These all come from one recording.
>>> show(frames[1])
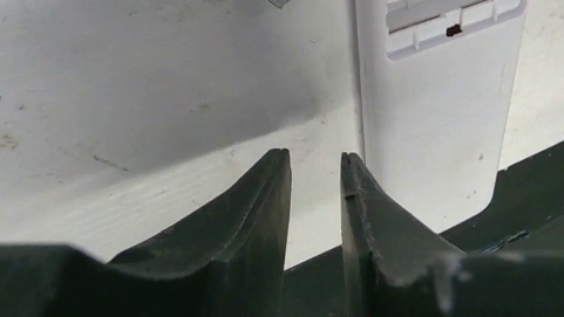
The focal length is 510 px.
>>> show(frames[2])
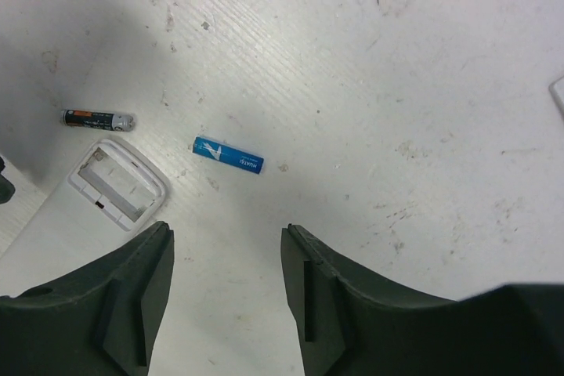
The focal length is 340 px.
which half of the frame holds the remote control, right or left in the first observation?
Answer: right
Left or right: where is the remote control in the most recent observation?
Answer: left
